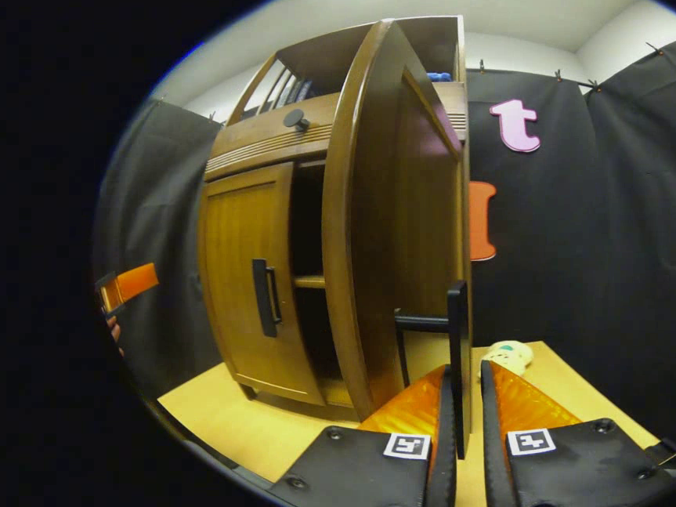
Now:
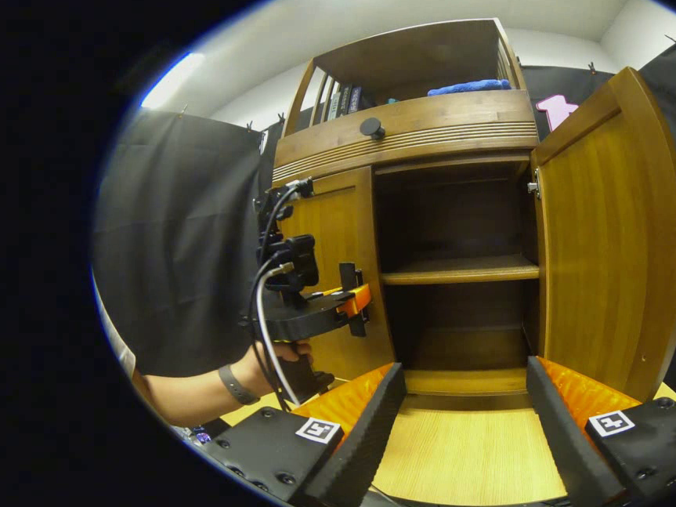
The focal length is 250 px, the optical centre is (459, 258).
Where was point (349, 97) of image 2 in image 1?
[298, 91]
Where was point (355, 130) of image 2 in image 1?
[281, 121]
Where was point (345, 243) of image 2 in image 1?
[260, 239]
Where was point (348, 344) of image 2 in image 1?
[262, 345]
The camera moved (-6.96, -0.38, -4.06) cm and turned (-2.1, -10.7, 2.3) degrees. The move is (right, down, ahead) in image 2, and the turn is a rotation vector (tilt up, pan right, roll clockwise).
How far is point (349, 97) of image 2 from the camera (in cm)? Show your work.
In image 1: (298, 91)
Lens distortion: too large to triangulate
Depth by eye ~ 57.5 cm
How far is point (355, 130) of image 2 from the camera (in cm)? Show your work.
In image 1: (281, 121)
Lens distortion: too large to triangulate
Depth by eye ~ 39.3 cm
